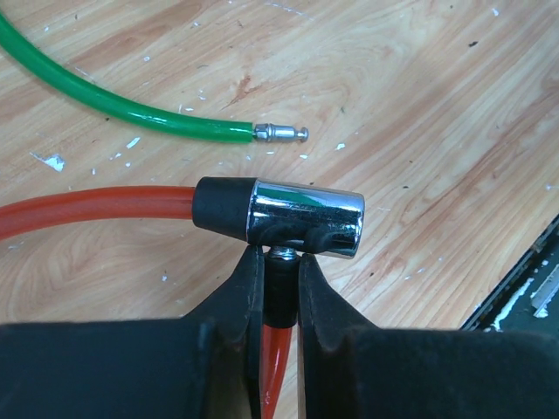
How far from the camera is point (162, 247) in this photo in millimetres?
205

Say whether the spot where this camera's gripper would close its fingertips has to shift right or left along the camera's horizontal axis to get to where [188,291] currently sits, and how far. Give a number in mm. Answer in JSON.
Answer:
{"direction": "left", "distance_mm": 51}

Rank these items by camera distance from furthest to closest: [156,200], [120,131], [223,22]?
1. [223,22]
2. [120,131]
3. [156,200]

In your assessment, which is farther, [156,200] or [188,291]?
[188,291]

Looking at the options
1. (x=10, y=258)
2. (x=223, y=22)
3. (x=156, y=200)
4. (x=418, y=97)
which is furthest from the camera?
(x=418, y=97)

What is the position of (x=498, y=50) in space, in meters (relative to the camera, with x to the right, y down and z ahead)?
(0.172, -0.125, 0.291)

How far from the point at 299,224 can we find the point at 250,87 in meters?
0.14

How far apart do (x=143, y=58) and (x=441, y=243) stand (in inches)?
8.61

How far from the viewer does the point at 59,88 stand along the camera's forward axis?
0.670 ft

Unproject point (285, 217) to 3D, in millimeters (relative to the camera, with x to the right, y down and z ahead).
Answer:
(2, 3, 128)

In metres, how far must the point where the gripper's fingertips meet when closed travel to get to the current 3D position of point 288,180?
0.09

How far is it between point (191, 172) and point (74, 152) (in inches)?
2.48

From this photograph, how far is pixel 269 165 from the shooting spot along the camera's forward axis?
22.9cm

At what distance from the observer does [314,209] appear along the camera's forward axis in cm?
12.8

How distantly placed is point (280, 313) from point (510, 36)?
1.002ft

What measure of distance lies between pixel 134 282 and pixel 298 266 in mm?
112

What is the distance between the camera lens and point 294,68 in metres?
0.25

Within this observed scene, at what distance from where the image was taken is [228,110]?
0.757 ft

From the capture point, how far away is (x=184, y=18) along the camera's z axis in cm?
23.8

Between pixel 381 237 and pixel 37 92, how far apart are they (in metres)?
0.21

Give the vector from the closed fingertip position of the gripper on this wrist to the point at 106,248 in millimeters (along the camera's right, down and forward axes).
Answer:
(-93, 0, 50)

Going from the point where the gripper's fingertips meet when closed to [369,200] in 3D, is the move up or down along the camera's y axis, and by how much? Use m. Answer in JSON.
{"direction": "up", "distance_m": 0.026}

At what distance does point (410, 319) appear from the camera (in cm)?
22.7

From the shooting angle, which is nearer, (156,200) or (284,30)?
(156,200)

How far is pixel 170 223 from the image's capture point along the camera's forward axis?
20.9cm

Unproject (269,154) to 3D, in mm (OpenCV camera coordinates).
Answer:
(-6, -34, 230)

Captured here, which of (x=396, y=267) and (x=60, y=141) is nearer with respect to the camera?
(x=60, y=141)
